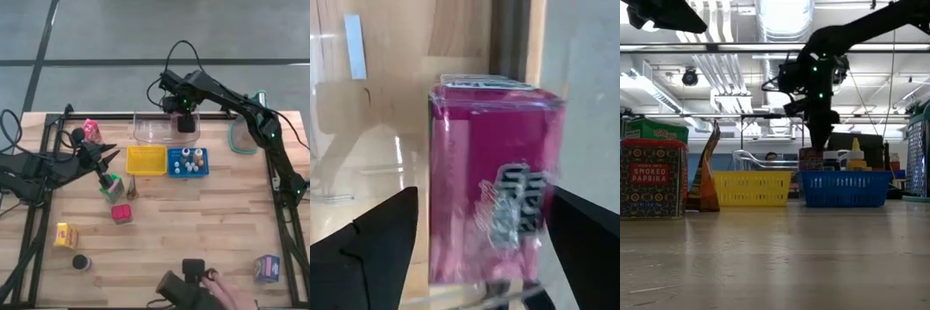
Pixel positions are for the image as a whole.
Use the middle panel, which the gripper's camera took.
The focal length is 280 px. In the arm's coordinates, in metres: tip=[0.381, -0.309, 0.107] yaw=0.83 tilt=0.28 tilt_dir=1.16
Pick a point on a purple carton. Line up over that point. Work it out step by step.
Purple carton: at (492, 190)
Going straight down, the gripper lands at: (488, 203)
Error right in the image ~ -0.005 m
Error up in the image ~ 0.013 m
Image right, in the arm's axes = (cos(yaw), sin(yaw)) = (cos(0.83), sin(0.83)) = (0.675, 0.738)
Image up, in the arm's axes = (-sin(yaw), cos(yaw)) = (-0.738, 0.675)
Move = error right * image right + error up * image up = -0.005 * (0.675, 0.738) + 0.013 * (-0.738, 0.675) = (-0.013, 0.005) m
Goal = tip + move = (0.381, -0.309) + (-0.013, 0.005) = (0.368, -0.304) m
Length of the move = sqrt((-0.013)**2 + 0.005**2) = 0.014 m
Lined up to begin with (within 0.02 m)? 0.014 < 0.02, so yes
